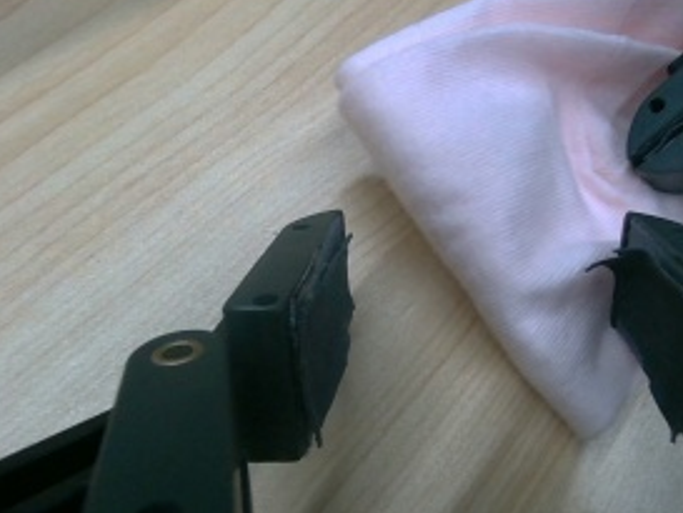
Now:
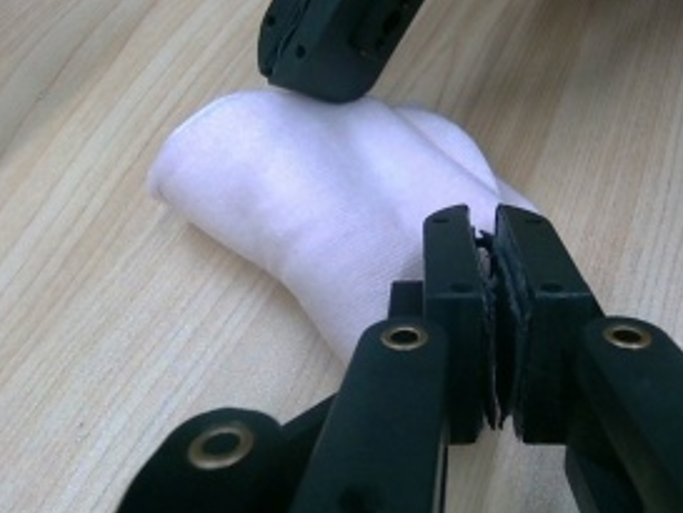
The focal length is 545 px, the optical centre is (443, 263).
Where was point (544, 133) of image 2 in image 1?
out of view
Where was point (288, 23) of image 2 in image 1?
moved
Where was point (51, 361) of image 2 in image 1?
[252, 165]
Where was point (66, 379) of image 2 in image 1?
[265, 186]
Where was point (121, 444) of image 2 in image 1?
hidden
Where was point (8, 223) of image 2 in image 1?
[226, 24]
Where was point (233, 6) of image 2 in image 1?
out of view
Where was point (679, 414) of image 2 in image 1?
on the gripper
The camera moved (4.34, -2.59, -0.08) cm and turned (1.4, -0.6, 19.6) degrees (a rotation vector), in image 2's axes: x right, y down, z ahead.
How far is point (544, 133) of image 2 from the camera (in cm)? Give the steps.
Same point in image 1: out of view, so can't triangulate
Depth ≈ 15.2 cm
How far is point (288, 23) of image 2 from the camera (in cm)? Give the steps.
Same point in image 1: it moved, so can't triangulate
Depth ≈ 12.1 cm
